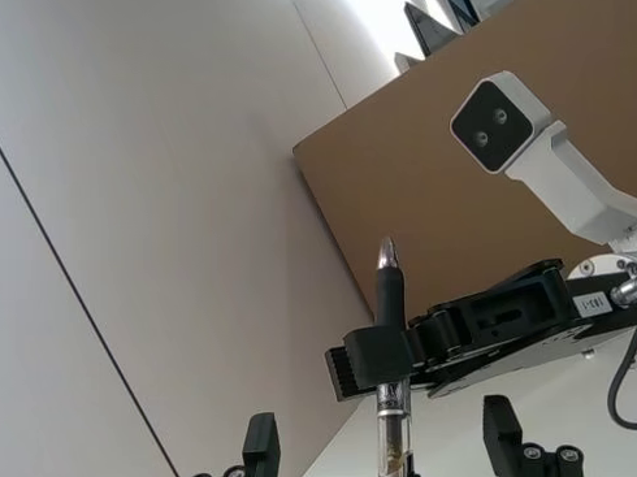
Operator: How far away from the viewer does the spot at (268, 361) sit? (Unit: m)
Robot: About 0.810 meters
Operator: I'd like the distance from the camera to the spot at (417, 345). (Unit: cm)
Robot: About 17.3 centimeters
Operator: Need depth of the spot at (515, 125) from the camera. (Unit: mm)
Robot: About 283 millimeters
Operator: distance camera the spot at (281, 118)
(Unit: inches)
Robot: About 42.8 inches
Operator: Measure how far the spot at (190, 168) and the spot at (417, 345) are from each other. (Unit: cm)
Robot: About 70.9 centimeters
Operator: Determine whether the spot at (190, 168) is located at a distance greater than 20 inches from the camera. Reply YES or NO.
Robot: YES
